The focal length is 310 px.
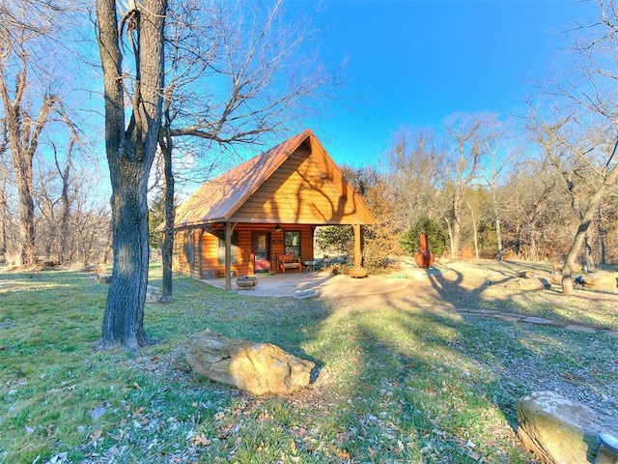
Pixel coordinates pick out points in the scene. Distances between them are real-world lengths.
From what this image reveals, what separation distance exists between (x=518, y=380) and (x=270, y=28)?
21.7 ft

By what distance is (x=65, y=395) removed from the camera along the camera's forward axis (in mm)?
2947

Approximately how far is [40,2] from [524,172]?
79.8 feet

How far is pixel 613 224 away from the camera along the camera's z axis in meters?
18.7

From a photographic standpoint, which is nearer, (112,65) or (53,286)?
(112,65)

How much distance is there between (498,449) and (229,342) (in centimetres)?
268

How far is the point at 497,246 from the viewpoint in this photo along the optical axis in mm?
23828

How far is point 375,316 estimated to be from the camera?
6.70 meters

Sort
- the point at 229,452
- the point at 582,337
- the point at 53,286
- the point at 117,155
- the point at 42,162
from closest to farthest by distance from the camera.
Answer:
the point at 229,452
the point at 117,155
the point at 582,337
the point at 53,286
the point at 42,162

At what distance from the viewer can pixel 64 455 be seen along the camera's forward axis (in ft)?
7.22

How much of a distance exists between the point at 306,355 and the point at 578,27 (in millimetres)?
10755

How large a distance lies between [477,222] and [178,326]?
25.5 meters

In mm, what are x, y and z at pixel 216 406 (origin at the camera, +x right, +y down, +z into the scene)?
(-866, 1637, 2941)

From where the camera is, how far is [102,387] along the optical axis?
123 inches

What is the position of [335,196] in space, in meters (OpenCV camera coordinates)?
(1.10, -1.46, 12.99)

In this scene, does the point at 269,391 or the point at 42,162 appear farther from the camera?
the point at 42,162

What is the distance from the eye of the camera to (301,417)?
288 cm

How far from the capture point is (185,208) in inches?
661

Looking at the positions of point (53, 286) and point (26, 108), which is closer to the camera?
point (53, 286)

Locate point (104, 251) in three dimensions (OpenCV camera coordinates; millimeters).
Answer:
(-16076, 1558, 24656)

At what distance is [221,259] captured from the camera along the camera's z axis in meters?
13.8

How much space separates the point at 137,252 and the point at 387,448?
12.5 ft

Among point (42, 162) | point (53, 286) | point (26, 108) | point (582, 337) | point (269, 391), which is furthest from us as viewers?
point (42, 162)
